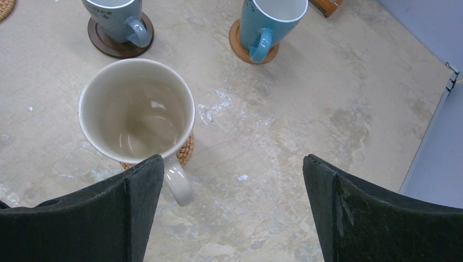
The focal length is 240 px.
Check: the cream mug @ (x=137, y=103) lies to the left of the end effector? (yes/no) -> yes
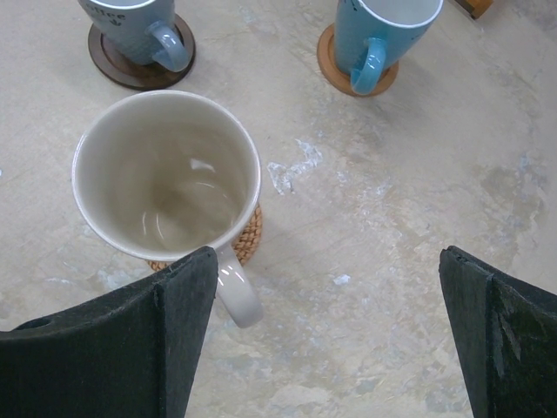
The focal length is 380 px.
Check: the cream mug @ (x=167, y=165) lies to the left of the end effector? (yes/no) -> yes
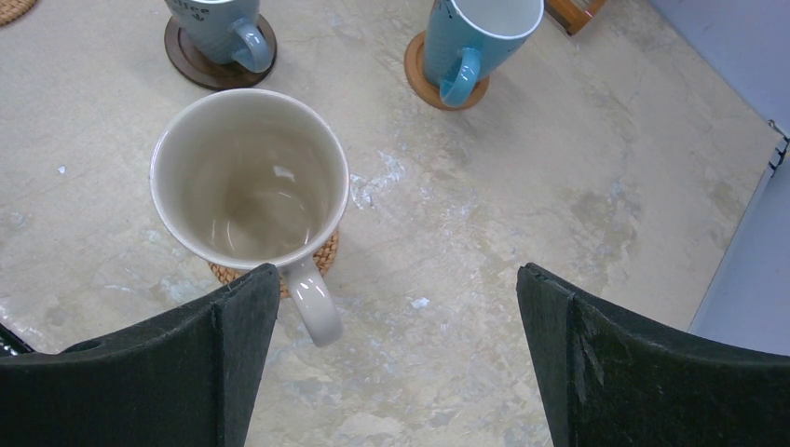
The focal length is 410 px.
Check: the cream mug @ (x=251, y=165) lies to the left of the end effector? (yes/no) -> yes
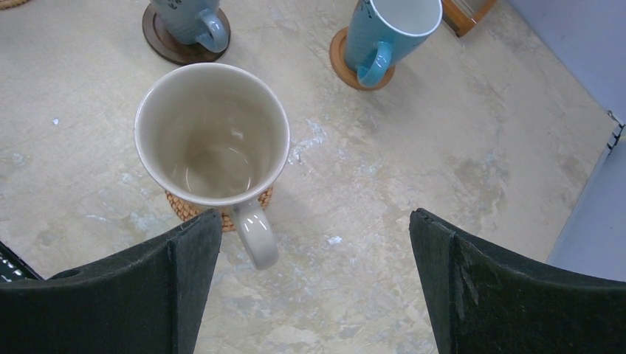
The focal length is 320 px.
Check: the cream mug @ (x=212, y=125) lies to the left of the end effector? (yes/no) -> yes
